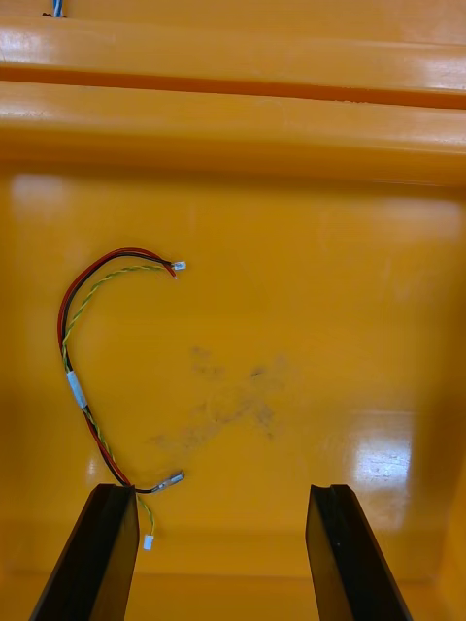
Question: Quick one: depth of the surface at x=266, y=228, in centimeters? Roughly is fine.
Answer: Estimated at 20 centimeters.

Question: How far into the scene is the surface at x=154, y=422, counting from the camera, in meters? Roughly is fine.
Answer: Depth: 0.23 meters.

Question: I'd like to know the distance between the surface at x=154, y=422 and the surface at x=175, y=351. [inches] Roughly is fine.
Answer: That's roughly 2 inches.

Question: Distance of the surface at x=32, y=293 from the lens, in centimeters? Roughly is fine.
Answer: It's roughly 21 centimeters from the lens.

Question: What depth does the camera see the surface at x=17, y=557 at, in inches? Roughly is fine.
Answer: That's 10 inches.

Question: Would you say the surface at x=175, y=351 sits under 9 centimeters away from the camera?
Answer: nope

